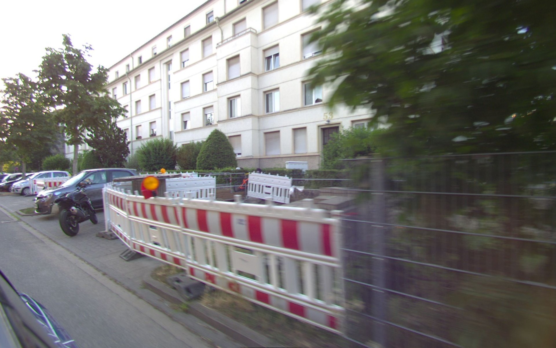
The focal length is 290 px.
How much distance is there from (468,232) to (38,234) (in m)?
10.3

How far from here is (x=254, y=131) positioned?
70.4 ft

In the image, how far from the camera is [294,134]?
19765 mm

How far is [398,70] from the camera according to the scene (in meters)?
1.89

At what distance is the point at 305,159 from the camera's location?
18923 mm

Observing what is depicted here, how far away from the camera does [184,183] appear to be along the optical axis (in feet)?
32.8

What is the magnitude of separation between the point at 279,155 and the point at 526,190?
62.1 feet

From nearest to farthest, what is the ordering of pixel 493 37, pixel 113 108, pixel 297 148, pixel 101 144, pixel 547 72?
pixel 493 37 → pixel 547 72 → pixel 113 108 → pixel 297 148 → pixel 101 144

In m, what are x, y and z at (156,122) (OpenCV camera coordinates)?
(-13.23, -5.51, 32.58)

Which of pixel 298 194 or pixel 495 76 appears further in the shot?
pixel 298 194

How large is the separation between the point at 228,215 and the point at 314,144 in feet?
36.1

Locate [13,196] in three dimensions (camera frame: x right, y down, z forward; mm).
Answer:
(-17078, 1503, 18975)

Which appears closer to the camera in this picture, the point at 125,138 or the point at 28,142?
the point at 28,142

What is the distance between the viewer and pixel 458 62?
1487mm

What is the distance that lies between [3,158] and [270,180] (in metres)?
33.2

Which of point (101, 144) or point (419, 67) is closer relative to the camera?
point (419, 67)

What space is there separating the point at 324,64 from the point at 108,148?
3718cm

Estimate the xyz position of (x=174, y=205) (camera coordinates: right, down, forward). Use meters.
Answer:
(-3.33, 1.07, 9.72)

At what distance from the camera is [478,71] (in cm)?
150

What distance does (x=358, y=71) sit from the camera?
186 centimetres

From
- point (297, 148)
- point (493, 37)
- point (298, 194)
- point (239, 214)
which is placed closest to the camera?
point (493, 37)

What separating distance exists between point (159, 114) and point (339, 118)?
2233 cm

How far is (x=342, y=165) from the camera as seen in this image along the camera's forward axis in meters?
11.2
